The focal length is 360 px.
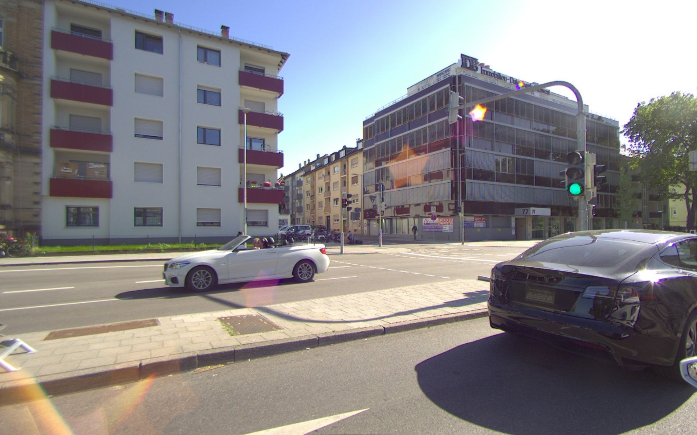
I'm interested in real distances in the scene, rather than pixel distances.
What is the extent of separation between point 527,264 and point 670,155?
180ft

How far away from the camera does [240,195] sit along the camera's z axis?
25828mm

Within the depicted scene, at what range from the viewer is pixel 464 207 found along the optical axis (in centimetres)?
3746

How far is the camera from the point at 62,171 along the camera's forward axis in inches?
819

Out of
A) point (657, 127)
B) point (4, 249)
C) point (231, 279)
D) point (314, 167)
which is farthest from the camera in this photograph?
point (314, 167)

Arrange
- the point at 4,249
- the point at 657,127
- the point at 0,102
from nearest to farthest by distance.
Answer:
the point at 4,249 < the point at 0,102 < the point at 657,127

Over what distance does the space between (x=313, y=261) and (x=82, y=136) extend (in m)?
19.5

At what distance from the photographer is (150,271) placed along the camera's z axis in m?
13.0

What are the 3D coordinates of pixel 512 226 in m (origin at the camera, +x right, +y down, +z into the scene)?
(18.89, 0.74, 41.89)

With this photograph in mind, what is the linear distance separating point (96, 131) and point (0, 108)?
4.58 meters

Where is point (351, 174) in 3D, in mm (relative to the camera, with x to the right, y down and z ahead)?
(64, -6935, 56637)

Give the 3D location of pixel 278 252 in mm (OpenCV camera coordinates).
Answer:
(-1959, 843, 9644)

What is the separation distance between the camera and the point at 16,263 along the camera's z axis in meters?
15.4

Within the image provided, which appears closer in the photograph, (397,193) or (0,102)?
(0,102)

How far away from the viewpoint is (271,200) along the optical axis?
27.2 m

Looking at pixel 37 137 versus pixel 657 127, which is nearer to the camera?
pixel 37 137

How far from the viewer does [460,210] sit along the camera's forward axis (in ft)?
103

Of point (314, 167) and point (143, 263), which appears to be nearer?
point (143, 263)

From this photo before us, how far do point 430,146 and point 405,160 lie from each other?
4.29 metres

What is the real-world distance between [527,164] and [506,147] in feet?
14.5

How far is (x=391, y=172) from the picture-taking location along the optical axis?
151 feet

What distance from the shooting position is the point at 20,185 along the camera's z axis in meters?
19.8

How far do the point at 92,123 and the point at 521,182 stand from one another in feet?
136
